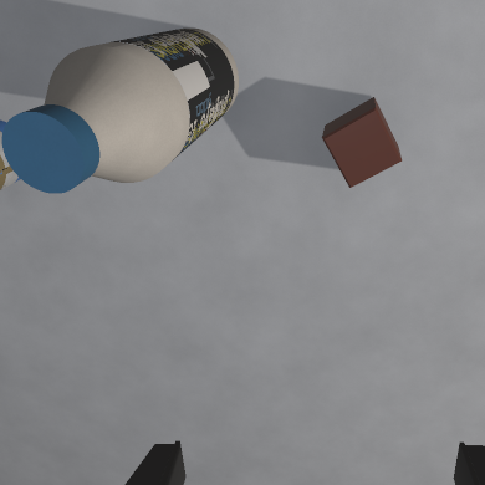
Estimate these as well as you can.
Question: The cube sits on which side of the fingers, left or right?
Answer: For the cube, it's right.

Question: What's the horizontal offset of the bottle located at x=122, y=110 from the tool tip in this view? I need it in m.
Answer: Looks like 0.082m to the left.

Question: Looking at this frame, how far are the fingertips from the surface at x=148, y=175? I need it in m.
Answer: Something like 0.169m.

